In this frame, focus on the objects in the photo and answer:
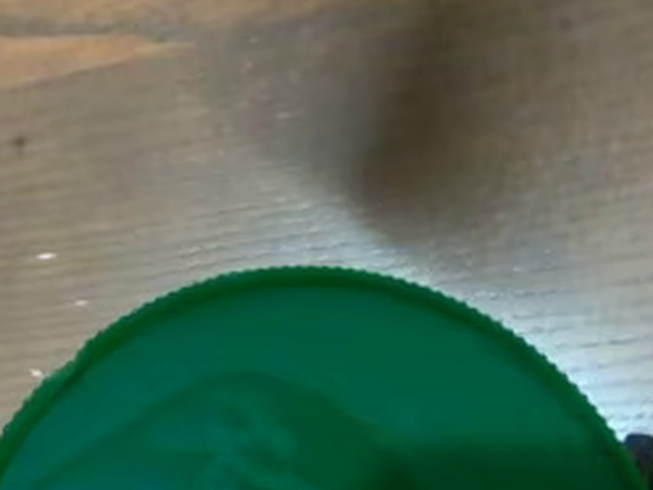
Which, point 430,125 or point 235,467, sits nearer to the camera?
point 235,467

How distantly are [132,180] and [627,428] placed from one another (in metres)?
0.153

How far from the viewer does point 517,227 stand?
0.745 feet

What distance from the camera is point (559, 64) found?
0.218m

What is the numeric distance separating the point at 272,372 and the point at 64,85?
201 millimetres

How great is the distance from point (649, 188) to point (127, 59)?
0.480 ft

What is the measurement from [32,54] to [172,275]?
7.8 centimetres

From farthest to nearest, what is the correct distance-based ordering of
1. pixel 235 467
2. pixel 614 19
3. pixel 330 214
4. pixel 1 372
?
pixel 1 372
pixel 330 214
pixel 614 19
pixel 235 467

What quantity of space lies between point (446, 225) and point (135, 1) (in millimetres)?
108

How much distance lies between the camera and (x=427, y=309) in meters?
0.074

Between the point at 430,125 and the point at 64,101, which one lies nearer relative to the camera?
the point at 430,125

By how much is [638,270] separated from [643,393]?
0.108 feet

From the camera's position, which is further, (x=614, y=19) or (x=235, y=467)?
(x=614, y=19)

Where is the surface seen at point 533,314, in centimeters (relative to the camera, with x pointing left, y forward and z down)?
(-5.5, 23.0, 1.8)

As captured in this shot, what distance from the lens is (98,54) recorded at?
24.5 centimetres

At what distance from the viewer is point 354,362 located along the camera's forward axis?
0.072 meters

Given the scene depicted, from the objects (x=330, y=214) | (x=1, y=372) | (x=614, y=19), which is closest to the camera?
(x=614, y=19)

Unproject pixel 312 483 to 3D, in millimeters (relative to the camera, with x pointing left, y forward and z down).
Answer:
(1, 69, 19)

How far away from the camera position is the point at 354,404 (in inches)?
2.79

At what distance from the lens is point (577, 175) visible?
0.222 metres

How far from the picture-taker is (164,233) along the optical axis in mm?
249

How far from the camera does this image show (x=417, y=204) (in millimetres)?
232

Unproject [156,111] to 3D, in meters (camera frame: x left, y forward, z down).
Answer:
(0.049, 0.244, -0.038)
